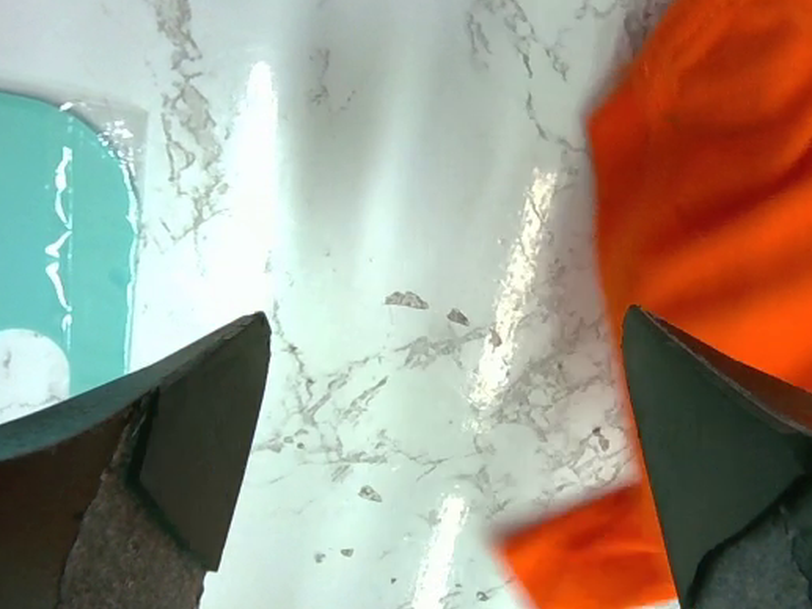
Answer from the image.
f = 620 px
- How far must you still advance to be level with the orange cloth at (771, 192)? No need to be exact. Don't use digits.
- Six centimetres
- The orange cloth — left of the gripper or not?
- No
